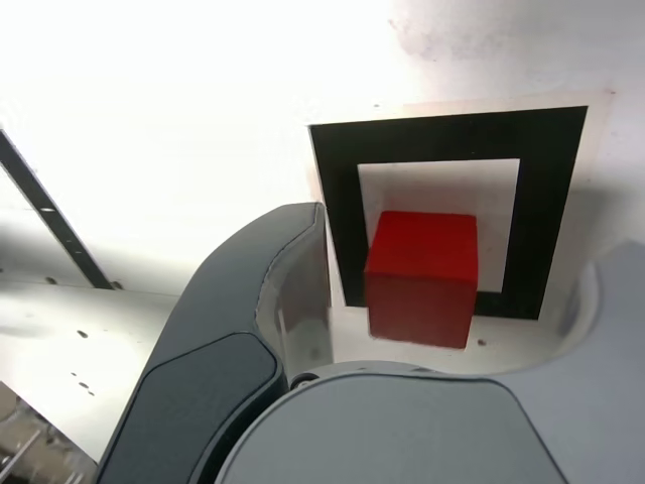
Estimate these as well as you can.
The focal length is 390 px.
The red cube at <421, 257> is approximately 4 centimeters in width.
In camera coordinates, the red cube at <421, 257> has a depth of 15 centimeters.
